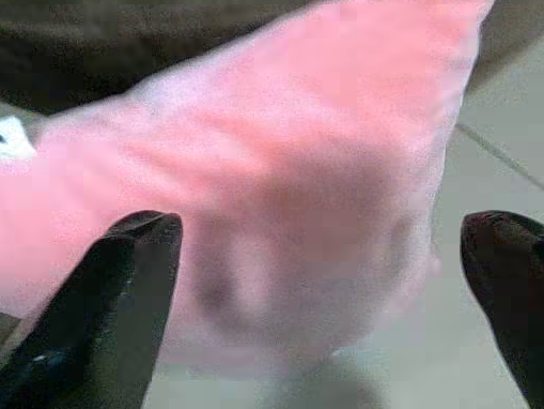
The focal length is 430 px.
- Looking at this photo, what's the depth of the pink pillow located at (299, 202)? Roughly is fine.
- 17 cm
- Looking at this photo, what's the depth of point (81, 383)? Roughly is fine.
- 6 cm
- Looking at this photo, what's the depth of point (430, 44)? Roughly is fine.
- 14 cm
- Looking at this photo, what's the depth of point (88, 365)? Roughly is fine.
- 6 cm
